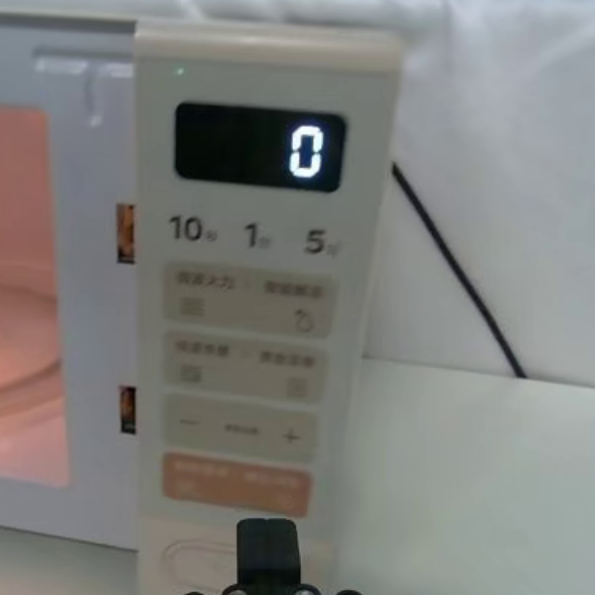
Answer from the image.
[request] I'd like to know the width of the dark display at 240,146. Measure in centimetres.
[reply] 2.3
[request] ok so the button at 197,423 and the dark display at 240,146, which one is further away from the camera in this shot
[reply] button
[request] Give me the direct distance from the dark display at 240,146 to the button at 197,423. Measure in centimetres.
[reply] 10.6
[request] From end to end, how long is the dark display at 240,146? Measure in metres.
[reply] 0.052
